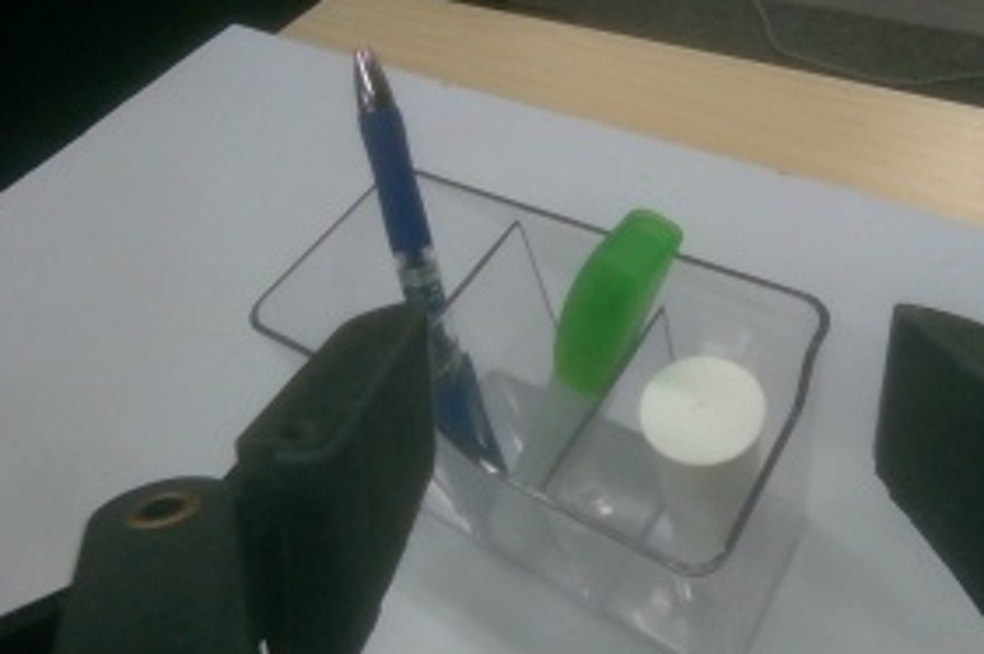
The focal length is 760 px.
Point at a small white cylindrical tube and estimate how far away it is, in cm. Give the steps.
Position in the image: (705, 407)
Endpoints: (656, 458), (758, 458)
Span in pixels = 758 - 656 = 102 px
Real span ≈ 2.1 cm
Depth = focal length × real span / span in pixels = 760 × 2.1 / 102 = 15.6 cm
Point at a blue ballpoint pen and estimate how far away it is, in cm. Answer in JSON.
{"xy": [414, 243], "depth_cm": 21.1}
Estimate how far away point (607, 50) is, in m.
0.456
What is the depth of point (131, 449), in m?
0.300
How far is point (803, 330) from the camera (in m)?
0.166
